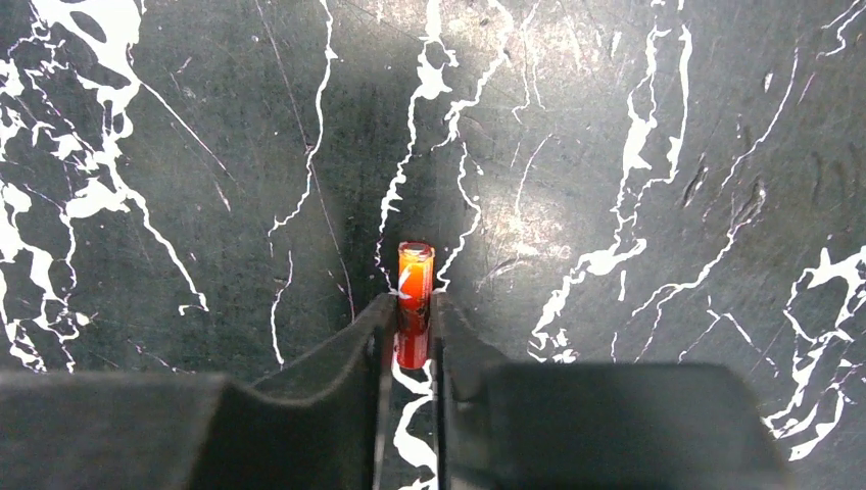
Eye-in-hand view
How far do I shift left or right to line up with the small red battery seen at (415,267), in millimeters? right: 2 mm
